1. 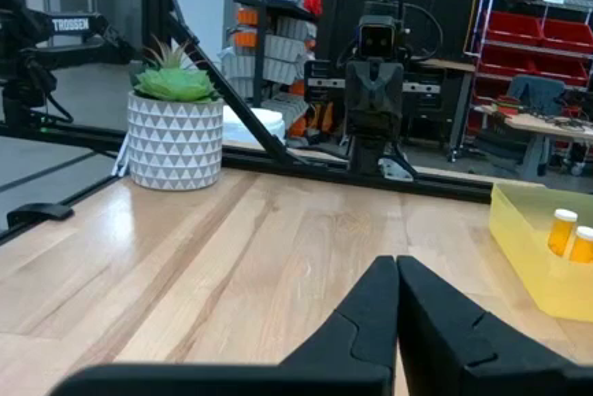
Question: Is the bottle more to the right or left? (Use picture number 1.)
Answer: right

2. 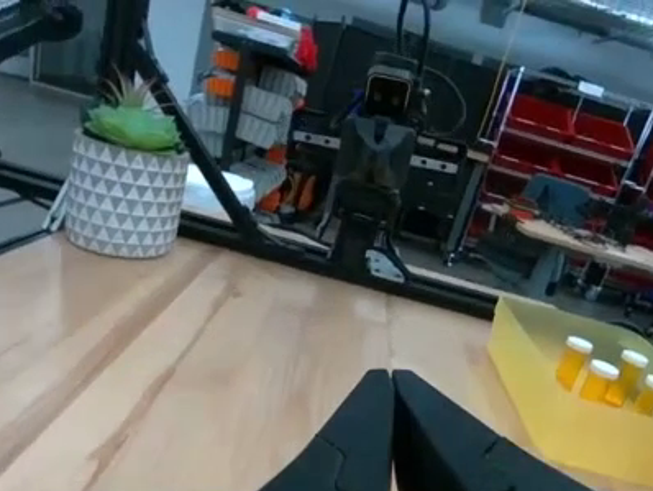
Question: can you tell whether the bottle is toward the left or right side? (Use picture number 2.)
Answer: right

